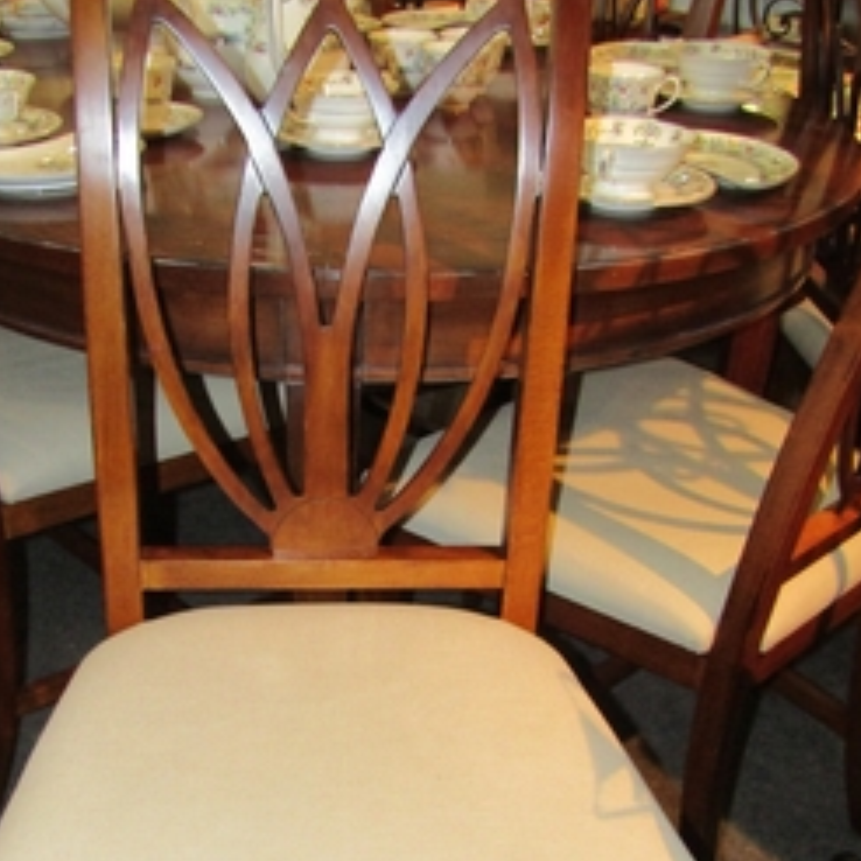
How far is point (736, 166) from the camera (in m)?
1.294
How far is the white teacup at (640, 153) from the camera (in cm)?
117.2
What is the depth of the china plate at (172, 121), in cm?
133.3
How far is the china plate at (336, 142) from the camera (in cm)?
125.0
